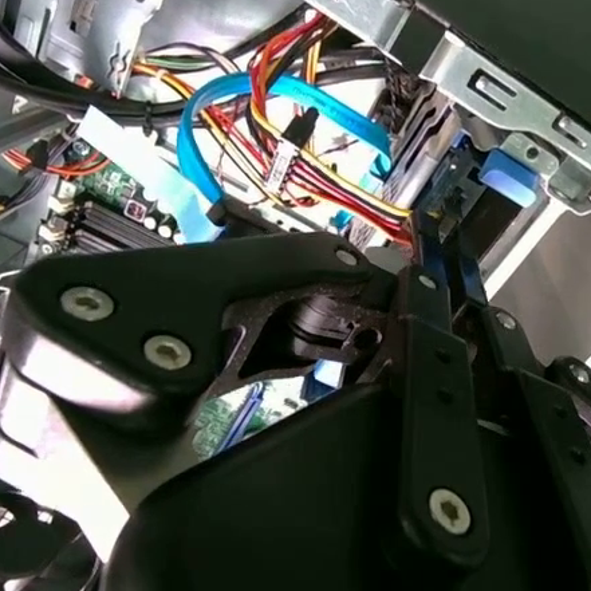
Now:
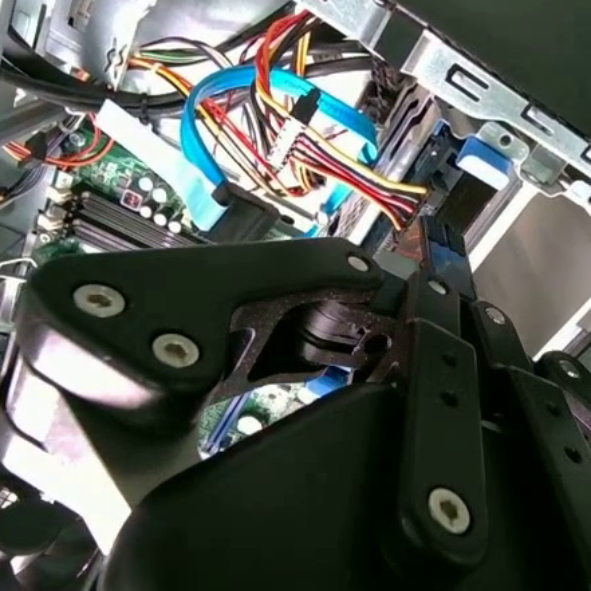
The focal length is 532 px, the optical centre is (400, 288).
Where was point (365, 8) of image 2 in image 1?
[381, 7]
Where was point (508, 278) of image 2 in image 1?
[530, 300]
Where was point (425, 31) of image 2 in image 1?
[447, 32]
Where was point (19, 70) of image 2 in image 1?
[16, 75]
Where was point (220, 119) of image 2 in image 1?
[227, 128]
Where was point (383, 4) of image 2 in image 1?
[401, 3]
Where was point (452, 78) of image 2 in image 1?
[475, 84]
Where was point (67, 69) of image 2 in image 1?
[70, 75]
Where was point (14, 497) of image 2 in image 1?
[10, 516]
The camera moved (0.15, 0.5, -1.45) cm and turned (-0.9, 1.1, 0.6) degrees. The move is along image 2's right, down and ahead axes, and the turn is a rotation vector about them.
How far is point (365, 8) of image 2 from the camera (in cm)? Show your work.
Same point in image 1: (381, 7)
Lens distortion: small
Without the rotation = (381, 7) rotated by (0.9, -1.1, -0.6) degrees = (368, -4)
Disparity in y = -4 - 8 = -12 px
Pixels from centre = -4 - 288 = -292 px
Depth = (focal length * move down - pixels from centre * move ahead) / disparity = (532 * 0.5 - (-292) * (-1.45)) / (-12) = (266 - 423.4) / (-12) = -157.4 / (-12) = 13.1 cm
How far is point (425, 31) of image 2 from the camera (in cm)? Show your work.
Same point in image 1: (447, 32)
Lens distortion: small
Without the rotation = (447, 32) rotated by (0.9, -1.1, -0.6) degrees = (434, 22)
Disparity in x = 434 - 425 = 9 px, too small to triangulate
Depth ≈ 14.0 cm
